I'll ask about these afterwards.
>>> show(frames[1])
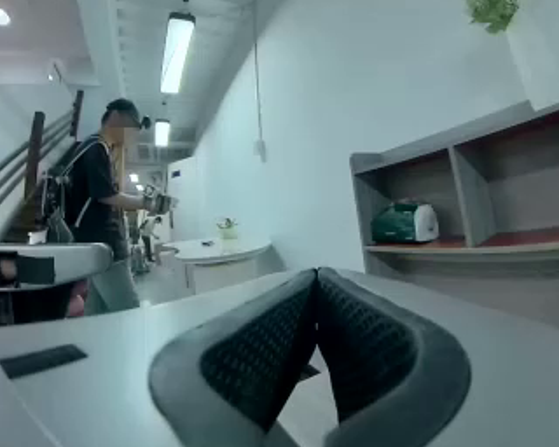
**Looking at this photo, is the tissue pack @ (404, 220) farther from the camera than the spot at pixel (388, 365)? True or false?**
true

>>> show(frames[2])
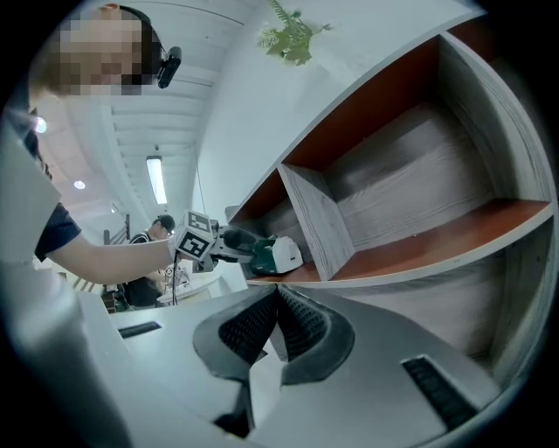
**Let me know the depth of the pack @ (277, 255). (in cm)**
It's 31.5 centimetres away.

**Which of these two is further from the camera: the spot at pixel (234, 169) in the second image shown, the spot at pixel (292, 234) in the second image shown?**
My answer is the spot at pixel (234, 169) in the second image shown.

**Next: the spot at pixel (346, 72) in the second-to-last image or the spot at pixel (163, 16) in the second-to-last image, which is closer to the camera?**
I'd say the spot at pixel (346, 72) in the second-to-last image.

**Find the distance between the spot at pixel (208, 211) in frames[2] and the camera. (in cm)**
Around 120.7 centimetres.

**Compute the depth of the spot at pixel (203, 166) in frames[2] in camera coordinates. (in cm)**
About 118.3 centimetres.

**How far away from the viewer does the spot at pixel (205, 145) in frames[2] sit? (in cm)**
105.9 centimetres or so.

